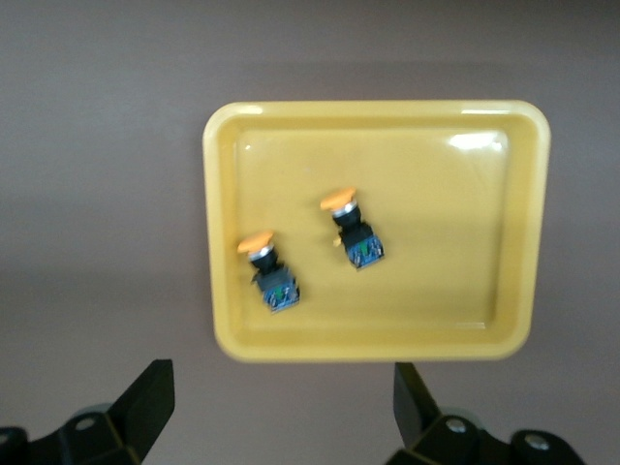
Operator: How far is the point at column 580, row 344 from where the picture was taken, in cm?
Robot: 42.5cm.
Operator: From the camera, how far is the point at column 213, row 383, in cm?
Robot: 43.7cm.
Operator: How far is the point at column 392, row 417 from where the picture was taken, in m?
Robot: 0.443m.
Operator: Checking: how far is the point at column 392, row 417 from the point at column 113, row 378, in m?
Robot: 0.333m.
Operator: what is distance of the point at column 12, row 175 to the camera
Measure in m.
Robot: 0.394m.
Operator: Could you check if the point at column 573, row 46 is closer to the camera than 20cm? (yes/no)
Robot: No.
